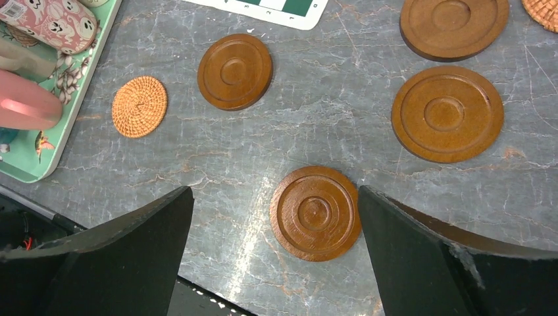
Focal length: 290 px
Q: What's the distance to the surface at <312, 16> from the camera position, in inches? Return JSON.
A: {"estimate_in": 14.9}
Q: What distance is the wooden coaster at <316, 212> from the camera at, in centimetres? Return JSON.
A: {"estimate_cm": 33.2}
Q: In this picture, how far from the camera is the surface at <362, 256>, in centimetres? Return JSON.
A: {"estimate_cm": 31.6}
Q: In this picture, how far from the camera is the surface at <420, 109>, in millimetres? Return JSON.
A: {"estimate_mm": 318}
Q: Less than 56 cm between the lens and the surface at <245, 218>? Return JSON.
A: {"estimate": true}
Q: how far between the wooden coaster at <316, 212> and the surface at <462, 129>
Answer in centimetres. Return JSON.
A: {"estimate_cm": 18.3}
